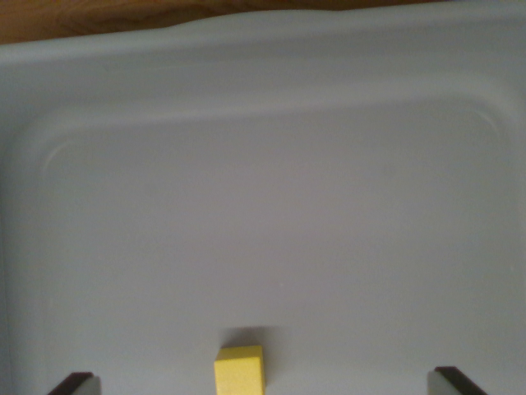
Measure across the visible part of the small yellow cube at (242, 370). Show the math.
Actual span ≈ 4.6 cm
Opposite edges: (215, 372), (264, 369)
Span in pixels = √((264 - 215)² + (372 - 369)²) = 49 px
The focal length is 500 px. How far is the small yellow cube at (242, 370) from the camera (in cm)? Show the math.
Depth = focal length · actual span / span in pixels = 500 · 4.6 / 49 = 46.9 cm
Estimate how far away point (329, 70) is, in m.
0.50
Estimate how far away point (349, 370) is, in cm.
50.7
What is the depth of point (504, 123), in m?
0.51
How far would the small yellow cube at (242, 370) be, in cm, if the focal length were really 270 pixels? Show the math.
Depth = focal length · actual span / span in pixels = 270 · 4.6 / 49 = 25.3 cm
